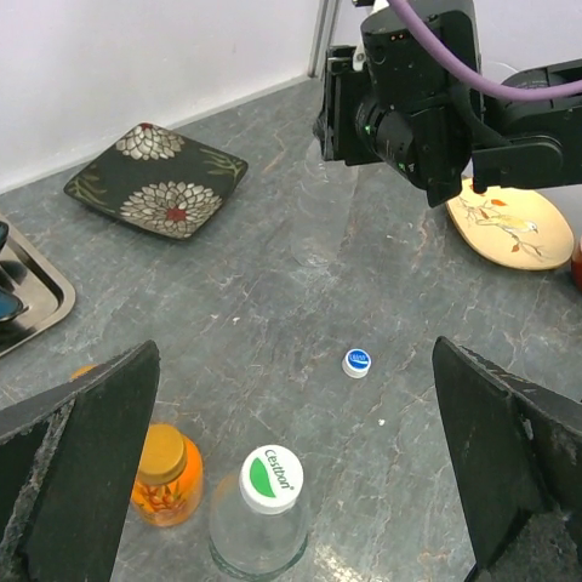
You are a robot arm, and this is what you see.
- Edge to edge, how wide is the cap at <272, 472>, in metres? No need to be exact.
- My estimate is 0.03 m.
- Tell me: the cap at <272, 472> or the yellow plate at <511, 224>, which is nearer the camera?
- The cap is closest.
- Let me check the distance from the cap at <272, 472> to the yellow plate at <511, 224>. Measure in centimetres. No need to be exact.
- Approximately 64 cm.
